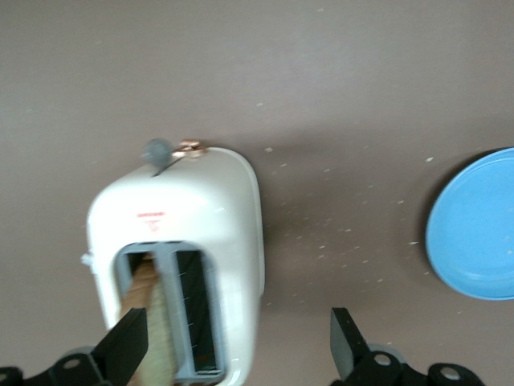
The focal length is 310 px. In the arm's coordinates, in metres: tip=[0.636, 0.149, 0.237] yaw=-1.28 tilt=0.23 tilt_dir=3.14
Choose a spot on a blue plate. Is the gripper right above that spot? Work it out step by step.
Blue plate: pixel (470, 229)
Where the gripper would land: (264, 187)
Error right in the picture ≈ 0.262 m
Error up in the picture ≈ -0.055 m
Picture right, in the arm's axes = (cos(yaw), sin(yaw)) = (cos(-1.28), sin(-1.28)) = (0.287, -0.958)
Picture up, in the arm's axes = (-sin(yaw), cos(yaw)) = (0.958, 0.287)
Move = error right · picture right + error up · picture up = 0.262 · (0.287, -0.958) + (-0.055) · (0.958, 0.287) = (0.023, -0.267) m
New position = tip + move = (0.636, 0.149) + (0.023, -0.267) = (0.659, -0.118) m
Length of the move = √(0.023² + (-0.267)²) = 0.268 m
Lined up (within 0.02 m)? 0.268 ≥ 0.02, so no
